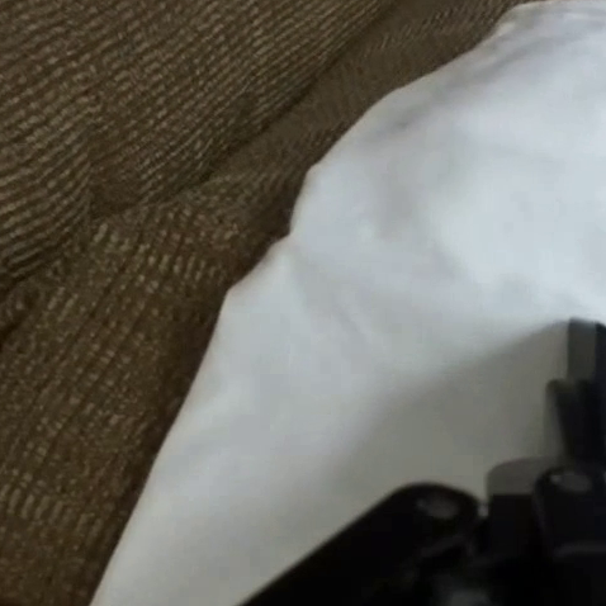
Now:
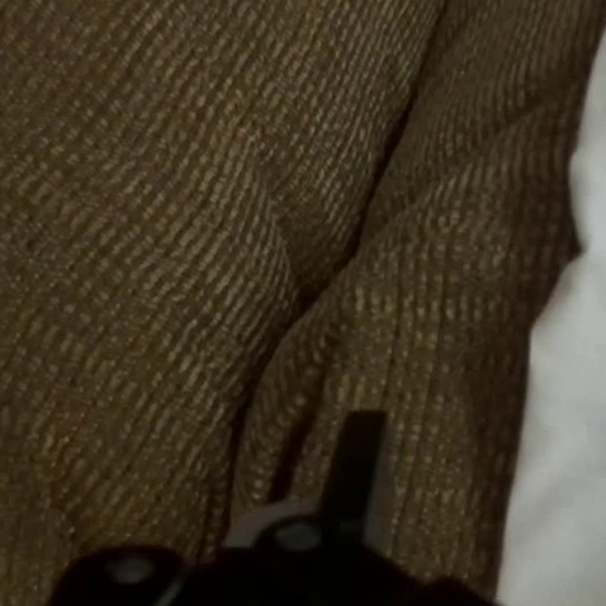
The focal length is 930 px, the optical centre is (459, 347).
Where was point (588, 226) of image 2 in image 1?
[299, 215]
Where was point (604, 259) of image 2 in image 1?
[303, 245]
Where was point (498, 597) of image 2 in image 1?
[131, 521]
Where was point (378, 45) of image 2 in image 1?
[241, 80]
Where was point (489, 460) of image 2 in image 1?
[167, 401]
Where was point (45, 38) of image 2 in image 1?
out of view
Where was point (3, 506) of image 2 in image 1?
out of view
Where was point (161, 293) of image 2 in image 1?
out of view
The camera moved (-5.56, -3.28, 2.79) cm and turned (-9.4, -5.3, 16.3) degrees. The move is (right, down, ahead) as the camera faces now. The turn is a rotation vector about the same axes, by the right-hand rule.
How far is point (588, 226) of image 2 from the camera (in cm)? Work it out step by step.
Same point in image 1: (299, 215)
Lens distortion: small
Corrected for the turn = (299, 215) rotated by (9.4, 5.3, -16.3) degrees = (329, 99)
Parallax in x = 329 - 588 = -259 px
Pixels from centre = 329 - 459 = -130 px
Depth = (focal length * move right - pixels from centre * move ahead) / parallax = (930 * (-5.56) - (-130) * 2.79) / (-259) = (-5170.8 - (-362.7)) / (-259) = -4808.1 / (-259) = 18.6 cm
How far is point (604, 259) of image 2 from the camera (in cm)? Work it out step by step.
Same point in image 1: (303, 245)
Lens distortion: small
Corrected for the turn = (303, 245) rotated by (9.4, 5.3, -16.3) degrees = (342, 128)
Parallax in x = 342 - 604 = -262 px
Pixels from centre = 342 - 459 = -117 px
Depth = (focal length * move right - pixels from centre * move ahead) / parallax = (930 * (-5.56) - (-117) * 2.79) / (-262) = (-5170.8 - (-326.43)) / (-262) = -4844.37 / (-262) = 18.5 cm
